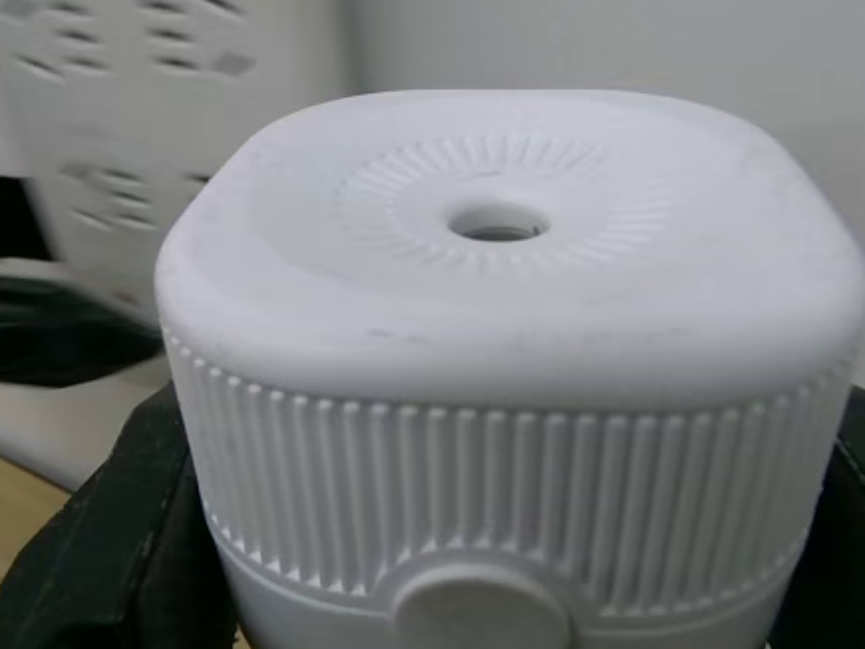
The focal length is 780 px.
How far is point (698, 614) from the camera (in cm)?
6.2
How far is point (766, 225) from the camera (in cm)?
6.5
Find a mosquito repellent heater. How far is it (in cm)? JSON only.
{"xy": [514, 395], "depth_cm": 5.4}
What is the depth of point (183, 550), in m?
0.066
